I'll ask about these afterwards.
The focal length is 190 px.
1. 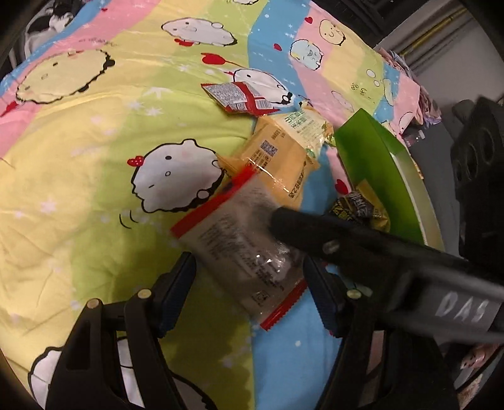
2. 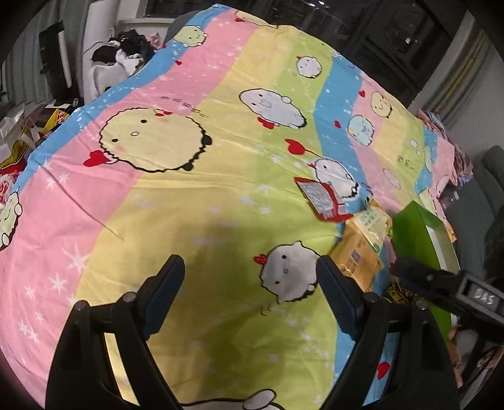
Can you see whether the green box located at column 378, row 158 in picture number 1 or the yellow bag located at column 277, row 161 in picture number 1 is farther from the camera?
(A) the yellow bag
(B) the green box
(B)

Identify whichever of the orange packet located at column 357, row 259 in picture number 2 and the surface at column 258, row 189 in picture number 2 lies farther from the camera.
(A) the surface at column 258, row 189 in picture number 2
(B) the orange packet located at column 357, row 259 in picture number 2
(A)

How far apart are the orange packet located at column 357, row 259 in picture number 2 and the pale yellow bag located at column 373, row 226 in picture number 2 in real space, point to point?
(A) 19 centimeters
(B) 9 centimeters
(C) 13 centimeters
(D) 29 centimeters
(B)

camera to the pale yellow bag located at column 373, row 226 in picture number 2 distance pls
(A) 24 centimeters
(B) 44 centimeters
(A)

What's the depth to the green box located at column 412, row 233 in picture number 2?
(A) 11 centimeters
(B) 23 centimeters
(B)

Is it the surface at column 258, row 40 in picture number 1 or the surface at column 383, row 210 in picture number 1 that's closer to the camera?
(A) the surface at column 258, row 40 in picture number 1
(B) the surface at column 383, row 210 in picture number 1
(B)

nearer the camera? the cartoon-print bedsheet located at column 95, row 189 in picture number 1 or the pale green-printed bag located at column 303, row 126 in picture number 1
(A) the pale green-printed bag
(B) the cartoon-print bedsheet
(B)

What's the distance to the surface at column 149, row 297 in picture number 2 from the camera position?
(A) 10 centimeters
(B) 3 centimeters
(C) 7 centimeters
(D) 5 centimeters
(C)

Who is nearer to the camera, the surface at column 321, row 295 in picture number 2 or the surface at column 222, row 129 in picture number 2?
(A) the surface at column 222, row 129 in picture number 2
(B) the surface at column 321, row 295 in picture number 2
(B)

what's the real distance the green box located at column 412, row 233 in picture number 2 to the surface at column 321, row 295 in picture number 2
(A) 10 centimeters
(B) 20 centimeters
(B)

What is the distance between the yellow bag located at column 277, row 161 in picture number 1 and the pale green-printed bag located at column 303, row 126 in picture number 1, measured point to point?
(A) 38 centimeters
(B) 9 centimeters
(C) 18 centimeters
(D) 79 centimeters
(B)

